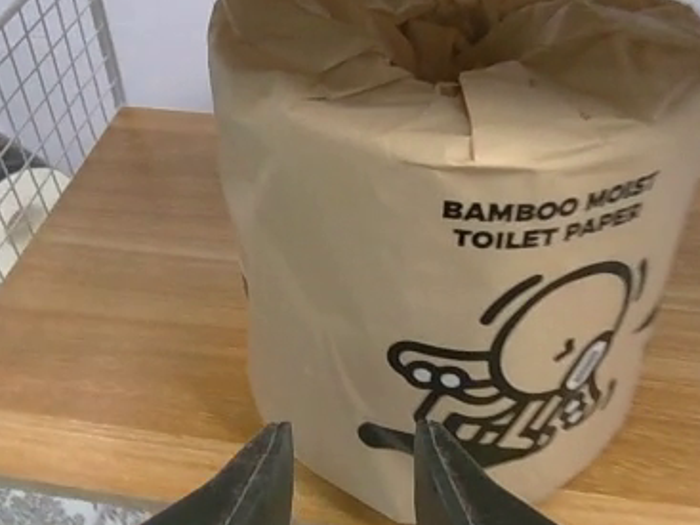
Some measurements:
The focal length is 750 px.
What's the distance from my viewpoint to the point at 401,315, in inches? 5.6 in.
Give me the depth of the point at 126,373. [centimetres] Roughly 23.9 cm from the viewpoint.
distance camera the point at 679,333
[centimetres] It's about 24.3 cm away.
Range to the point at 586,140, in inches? The camera is 5.0 in from the point at 586,140.
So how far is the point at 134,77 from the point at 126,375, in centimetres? 52.7 cm
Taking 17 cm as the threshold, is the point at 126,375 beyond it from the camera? yes
